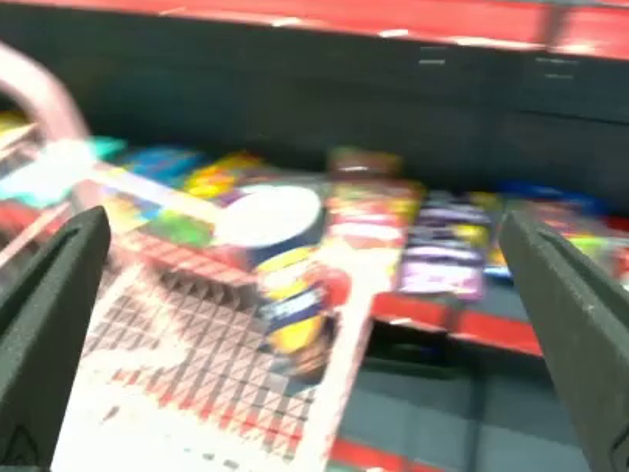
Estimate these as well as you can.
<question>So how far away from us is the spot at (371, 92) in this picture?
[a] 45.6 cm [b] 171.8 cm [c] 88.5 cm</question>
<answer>[c] 88.5 cm</answer>
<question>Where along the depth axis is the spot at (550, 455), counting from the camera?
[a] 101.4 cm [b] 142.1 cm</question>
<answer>[a] 101.4 cm</answer>
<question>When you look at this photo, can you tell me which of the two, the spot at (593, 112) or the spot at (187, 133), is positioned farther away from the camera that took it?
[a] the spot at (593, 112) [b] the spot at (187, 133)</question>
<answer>[b] the spot at (187, 133)</answer>
